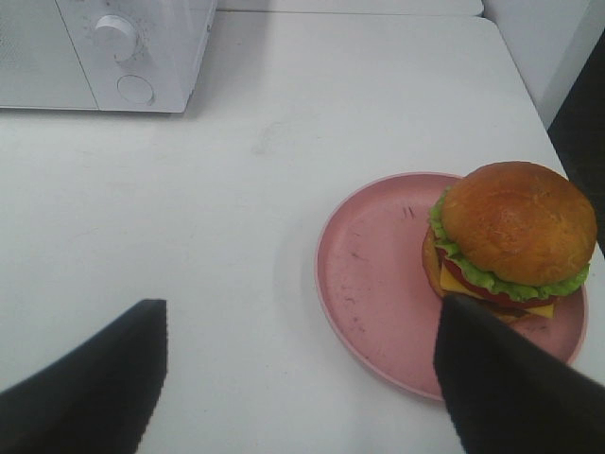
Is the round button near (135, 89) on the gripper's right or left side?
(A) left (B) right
A
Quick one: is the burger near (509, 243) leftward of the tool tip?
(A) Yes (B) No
B
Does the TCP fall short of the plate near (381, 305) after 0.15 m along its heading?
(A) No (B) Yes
B
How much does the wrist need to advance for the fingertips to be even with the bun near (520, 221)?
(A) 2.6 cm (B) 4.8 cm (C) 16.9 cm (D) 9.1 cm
C
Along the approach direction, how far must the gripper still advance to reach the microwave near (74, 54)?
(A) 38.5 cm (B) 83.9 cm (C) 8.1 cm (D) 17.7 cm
A
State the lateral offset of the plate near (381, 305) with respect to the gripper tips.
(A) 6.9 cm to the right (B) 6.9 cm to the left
A
